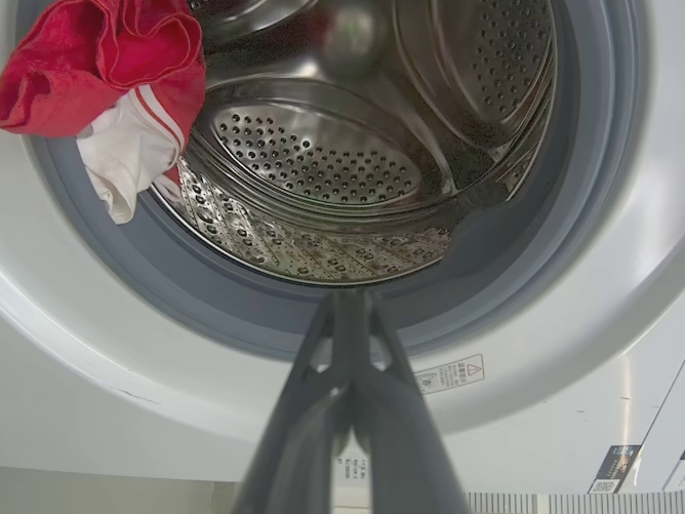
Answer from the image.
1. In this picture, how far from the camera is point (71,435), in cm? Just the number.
42.5
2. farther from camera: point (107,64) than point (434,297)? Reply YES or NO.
NO
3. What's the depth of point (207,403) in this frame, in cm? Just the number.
41.1
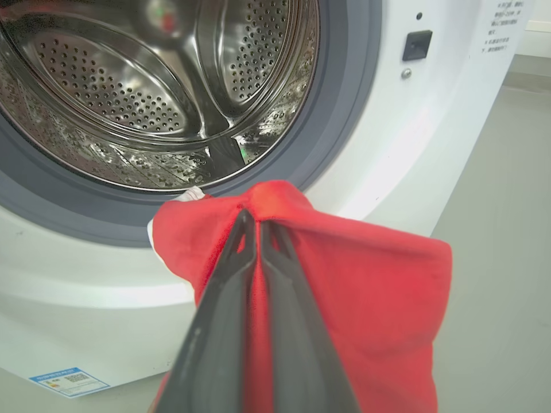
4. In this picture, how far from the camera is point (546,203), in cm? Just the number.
74.4
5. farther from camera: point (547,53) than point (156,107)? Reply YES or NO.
YES
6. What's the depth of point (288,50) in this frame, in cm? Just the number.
58.9
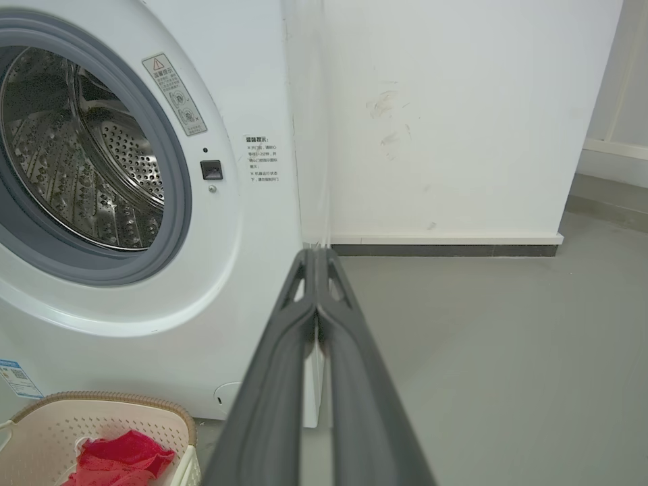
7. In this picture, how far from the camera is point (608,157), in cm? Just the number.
129.2
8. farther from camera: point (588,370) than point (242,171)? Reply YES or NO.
YES
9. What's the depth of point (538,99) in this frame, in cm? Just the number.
83.4
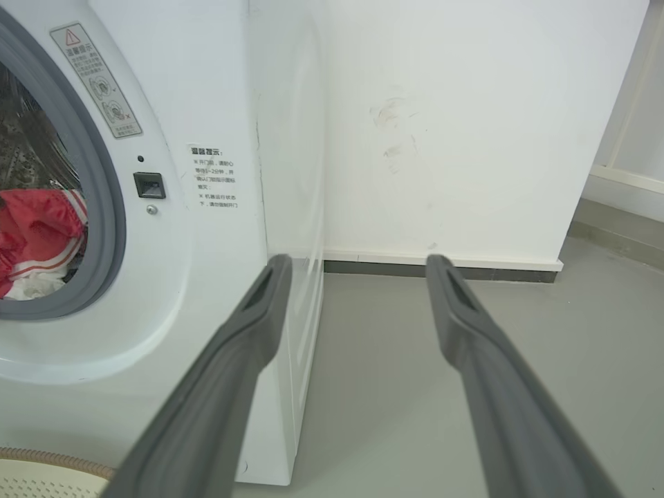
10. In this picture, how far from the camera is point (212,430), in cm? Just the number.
6.4
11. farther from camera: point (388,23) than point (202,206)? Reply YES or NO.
YES
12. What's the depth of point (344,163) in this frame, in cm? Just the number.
88.2
